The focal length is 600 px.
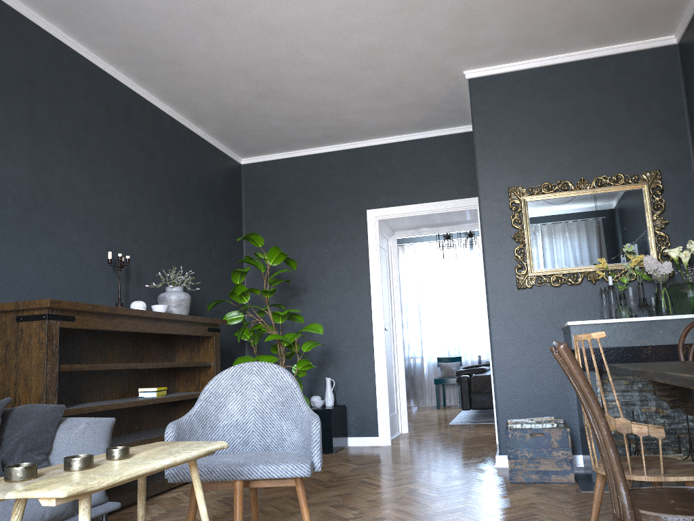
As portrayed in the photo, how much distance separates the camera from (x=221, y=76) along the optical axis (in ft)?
15.2

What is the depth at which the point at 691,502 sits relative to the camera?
1509mm

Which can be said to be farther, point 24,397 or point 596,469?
point 24,397

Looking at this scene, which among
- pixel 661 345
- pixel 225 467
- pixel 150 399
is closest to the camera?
pixel 225 467

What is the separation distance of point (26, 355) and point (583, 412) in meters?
2.62

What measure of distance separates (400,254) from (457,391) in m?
2.53

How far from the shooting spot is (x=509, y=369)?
436 centimetres

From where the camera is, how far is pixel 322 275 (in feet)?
19.9

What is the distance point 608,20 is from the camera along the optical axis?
13.4 feet

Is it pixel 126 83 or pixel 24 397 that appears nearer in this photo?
pixel 24 397

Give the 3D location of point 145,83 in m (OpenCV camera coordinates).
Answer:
(-1.57, -1.45, 4.67)

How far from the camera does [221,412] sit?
2.72 metres

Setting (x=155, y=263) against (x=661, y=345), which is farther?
(x=155, y=263)

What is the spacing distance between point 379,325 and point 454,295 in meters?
4.61

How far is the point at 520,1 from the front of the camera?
382cm

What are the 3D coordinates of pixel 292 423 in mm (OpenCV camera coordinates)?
(-243, 683, 2675)

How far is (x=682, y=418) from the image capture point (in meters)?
3.98

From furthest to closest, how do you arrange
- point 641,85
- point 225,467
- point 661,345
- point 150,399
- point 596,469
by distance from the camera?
point 641,85, point 150,399, point 661,345, point 225,467, point 596,469

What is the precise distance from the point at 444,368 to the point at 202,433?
7.52 meters

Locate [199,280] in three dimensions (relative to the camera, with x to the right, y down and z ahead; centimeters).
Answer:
(-132, 9, 539)

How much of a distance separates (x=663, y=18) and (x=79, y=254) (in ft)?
13.9

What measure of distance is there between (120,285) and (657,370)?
340 cm

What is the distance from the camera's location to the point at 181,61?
14.3ft
